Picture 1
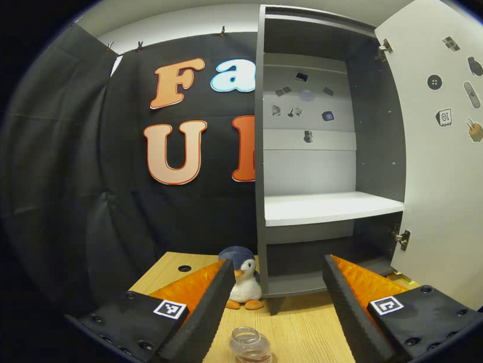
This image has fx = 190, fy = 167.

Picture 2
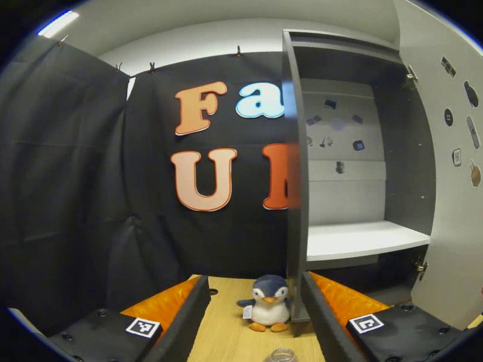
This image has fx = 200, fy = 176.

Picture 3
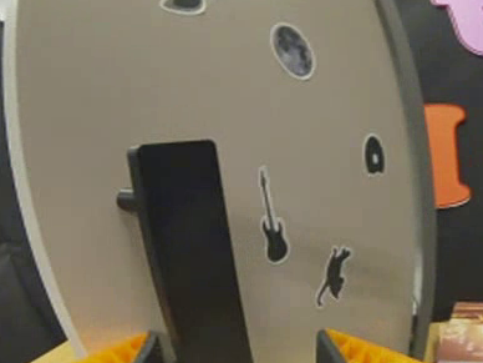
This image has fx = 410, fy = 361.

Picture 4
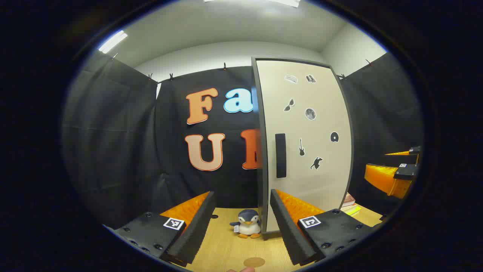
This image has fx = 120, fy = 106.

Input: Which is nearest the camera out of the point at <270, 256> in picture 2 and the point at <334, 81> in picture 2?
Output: point at <334, 81> in picture 2
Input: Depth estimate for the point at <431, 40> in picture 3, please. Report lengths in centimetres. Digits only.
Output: 91.0
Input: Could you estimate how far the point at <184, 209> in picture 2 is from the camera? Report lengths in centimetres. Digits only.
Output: 87.8
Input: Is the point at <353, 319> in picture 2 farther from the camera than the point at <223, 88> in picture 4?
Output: no
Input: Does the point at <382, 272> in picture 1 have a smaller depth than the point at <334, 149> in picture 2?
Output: yes
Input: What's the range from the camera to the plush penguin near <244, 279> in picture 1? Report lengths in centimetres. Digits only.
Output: 44.3
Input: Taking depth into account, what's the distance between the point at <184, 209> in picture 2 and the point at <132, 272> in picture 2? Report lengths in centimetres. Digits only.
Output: 47.6
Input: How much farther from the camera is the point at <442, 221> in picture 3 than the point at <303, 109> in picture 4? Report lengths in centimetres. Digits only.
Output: 56.6
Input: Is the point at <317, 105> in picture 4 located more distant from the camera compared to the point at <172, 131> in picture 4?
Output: no
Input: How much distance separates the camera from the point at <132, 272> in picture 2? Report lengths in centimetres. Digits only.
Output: 76.0
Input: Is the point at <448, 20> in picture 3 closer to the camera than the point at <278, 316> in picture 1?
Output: no
